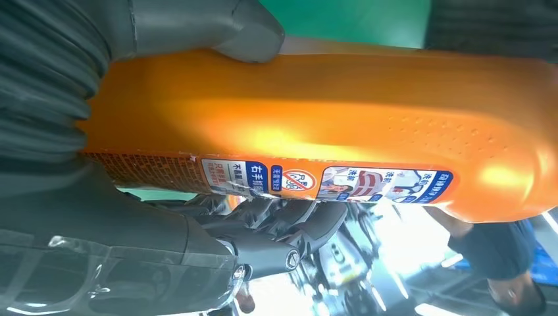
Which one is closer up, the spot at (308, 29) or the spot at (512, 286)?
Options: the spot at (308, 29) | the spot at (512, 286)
the spot at (308, 29)
